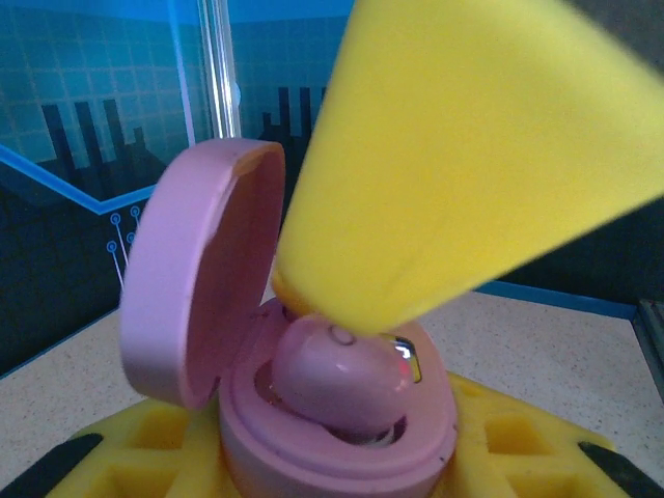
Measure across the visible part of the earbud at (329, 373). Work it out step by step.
True size: about 2.0 cm
Edge pixels: (275, 355), (408, 401)
Apparent size = sqrt((408 - 275)^2 + (401 - 355)^2) = 141 px
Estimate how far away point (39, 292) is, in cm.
53.0
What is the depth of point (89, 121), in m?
0.56
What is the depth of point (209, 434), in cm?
6.1
